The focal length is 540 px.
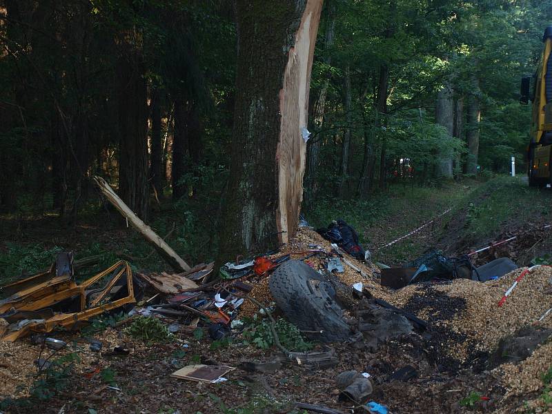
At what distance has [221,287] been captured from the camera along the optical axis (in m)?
6.97

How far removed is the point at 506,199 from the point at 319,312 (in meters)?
11.4

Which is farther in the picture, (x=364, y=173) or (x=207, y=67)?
(x=364, y=173)

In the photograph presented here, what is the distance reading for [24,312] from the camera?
554 cm

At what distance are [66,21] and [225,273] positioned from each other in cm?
851

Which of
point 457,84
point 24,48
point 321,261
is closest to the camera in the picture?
point 321,261

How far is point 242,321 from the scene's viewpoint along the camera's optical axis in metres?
6.26

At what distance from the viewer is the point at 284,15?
293 inches

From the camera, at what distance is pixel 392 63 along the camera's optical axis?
19281 mm

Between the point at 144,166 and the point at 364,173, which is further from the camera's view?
the point at 364,173

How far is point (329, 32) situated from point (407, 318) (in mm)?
13340

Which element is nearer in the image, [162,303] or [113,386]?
[113,386]

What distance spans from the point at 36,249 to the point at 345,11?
451 inches

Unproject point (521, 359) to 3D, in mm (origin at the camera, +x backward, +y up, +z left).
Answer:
(-4520, -1289, -2068)

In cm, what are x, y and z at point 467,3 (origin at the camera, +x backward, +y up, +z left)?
(-2125, 806, -759)

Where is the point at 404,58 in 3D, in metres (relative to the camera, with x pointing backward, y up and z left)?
(-18.88, 5.21, -4.53)

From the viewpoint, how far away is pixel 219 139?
17.5 m

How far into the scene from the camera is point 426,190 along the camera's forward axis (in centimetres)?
2603

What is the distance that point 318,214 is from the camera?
1681 centimetres

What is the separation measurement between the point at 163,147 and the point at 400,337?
20.1 m

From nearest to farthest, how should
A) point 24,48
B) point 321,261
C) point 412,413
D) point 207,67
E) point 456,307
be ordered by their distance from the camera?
point 412,413 → point 456,307 → point 321,261 → point 24,48 → point 207,67

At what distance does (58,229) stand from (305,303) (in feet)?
38.3

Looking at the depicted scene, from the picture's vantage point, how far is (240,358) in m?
5.43
